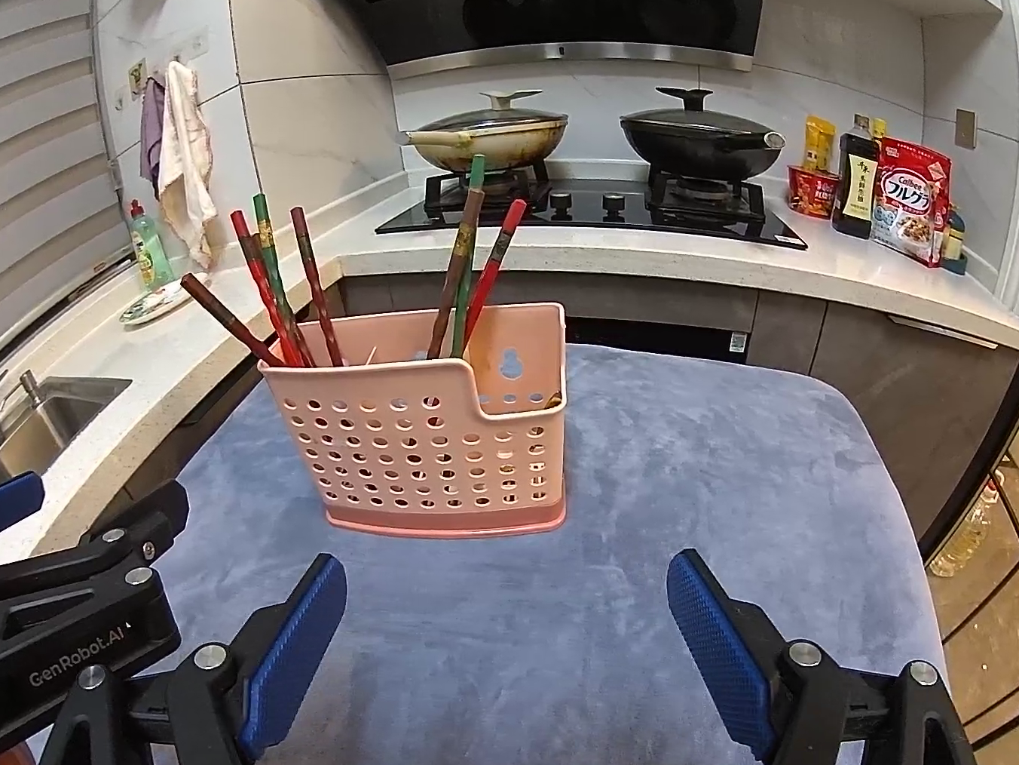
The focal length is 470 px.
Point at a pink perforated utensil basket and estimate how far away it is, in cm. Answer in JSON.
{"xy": [410, 445], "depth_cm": 28.1}
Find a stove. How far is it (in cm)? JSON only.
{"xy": [728, 210], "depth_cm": 72.1}
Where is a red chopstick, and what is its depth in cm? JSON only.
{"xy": [518, 207], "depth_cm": 24.6}
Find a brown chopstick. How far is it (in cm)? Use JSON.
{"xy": [212, 305], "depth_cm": 20.9}
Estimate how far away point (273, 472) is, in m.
0.399
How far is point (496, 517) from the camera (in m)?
0.326
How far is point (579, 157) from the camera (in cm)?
103.2
